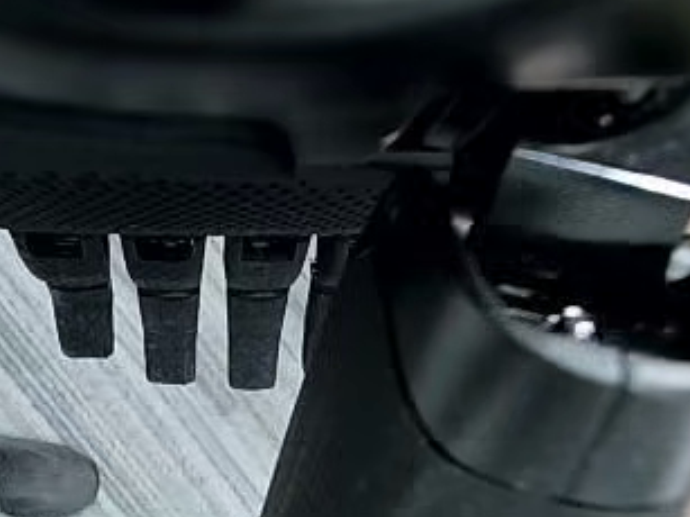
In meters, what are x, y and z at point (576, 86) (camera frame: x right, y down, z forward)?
(0.017, -0.012, 0.056)

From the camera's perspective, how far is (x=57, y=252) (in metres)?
0.13

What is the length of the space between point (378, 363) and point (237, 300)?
4.03 inches

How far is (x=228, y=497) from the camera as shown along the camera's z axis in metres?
0.58

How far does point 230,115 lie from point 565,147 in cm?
2.5

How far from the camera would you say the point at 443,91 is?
0.06 meters

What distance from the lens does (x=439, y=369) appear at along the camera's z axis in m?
0.05

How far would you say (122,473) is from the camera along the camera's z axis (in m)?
0.54

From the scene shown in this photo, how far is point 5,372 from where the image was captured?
1.674 ft

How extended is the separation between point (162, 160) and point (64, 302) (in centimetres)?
11.0

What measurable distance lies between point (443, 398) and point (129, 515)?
1.842 ft

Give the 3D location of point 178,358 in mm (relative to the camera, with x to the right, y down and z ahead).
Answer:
(-45, 27, 182)

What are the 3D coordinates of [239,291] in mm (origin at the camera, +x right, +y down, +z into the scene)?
(-23, 7, 146)

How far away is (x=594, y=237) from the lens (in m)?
0.06

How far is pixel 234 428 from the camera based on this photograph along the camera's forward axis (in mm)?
597

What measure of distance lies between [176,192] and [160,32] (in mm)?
36

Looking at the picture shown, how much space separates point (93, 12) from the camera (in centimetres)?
4.6

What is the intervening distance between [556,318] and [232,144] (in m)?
0.03
